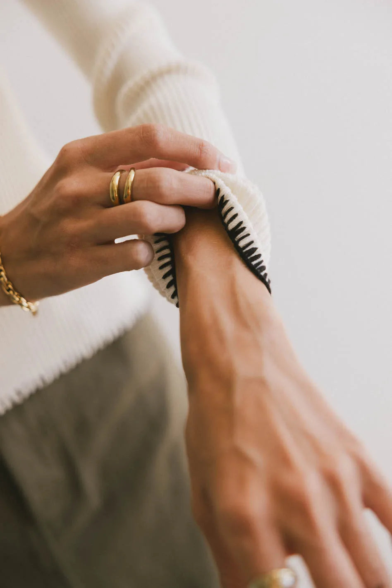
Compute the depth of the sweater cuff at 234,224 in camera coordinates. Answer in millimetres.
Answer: 300 millimetres
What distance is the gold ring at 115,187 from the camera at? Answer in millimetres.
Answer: 291 millimetres
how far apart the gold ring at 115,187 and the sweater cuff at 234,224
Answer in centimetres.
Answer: 7.2 centimetres
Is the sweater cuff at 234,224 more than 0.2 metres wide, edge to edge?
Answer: no
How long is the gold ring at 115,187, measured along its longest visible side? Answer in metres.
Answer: 0.021 metres
